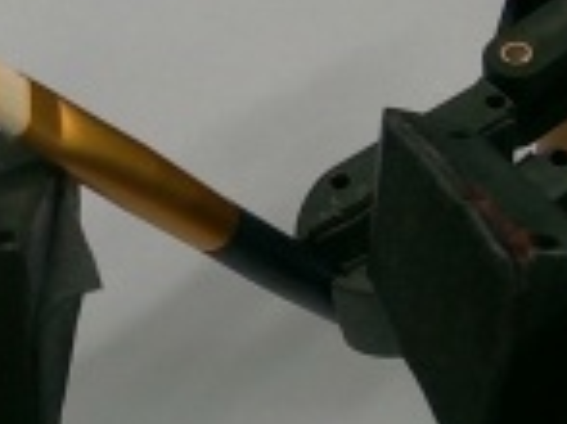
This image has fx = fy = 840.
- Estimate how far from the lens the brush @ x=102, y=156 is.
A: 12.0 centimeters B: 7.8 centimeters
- B: 7.8 centimeters
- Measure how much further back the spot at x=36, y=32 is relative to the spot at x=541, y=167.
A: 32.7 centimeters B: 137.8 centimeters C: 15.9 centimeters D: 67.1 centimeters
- C: 15.9 centimeters
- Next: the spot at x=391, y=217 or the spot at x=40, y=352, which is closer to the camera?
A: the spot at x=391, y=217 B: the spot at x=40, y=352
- B: the spot at x=40, y=352
